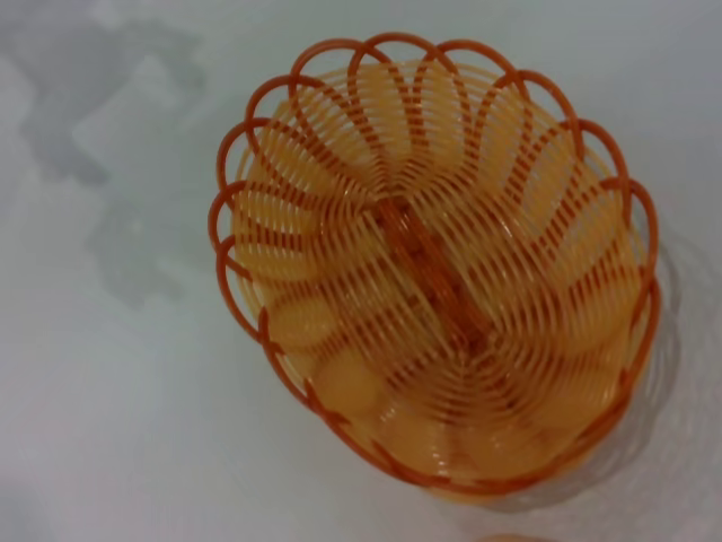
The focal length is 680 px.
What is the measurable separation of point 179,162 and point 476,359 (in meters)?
0.195

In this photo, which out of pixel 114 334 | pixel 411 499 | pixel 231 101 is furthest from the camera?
pixel 231 101

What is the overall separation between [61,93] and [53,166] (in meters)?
0.054

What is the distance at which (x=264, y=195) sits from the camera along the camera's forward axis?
0.894 ft

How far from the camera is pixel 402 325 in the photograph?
0.849 ft

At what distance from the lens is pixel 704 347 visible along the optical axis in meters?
0.255

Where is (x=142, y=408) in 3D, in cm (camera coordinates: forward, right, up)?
(29.1, -9.6, -5.7)

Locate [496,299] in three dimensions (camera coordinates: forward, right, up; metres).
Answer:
(0.256, 0.048, -0.010)

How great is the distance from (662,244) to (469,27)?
0.155 m

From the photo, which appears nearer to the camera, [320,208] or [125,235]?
[320,208]

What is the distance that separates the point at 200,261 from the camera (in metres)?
0.322

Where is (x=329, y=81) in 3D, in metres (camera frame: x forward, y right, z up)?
(0.282, -0.016, 0.079)

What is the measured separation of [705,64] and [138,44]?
30.6 cm

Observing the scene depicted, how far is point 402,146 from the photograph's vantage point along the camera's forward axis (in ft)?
0.943

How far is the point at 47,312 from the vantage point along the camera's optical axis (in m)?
0.327

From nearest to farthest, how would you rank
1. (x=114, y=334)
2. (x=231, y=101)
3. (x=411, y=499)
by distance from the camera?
(x=411, y=499)
(x=114, y=334)
(x=231, y=101)

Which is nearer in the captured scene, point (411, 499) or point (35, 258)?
point (411, 499)

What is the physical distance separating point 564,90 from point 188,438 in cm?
23.0

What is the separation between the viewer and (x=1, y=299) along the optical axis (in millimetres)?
336

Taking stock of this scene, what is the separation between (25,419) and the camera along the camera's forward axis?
30.1 cm

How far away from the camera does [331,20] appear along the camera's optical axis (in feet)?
1.249

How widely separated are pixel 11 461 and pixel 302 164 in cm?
17.6
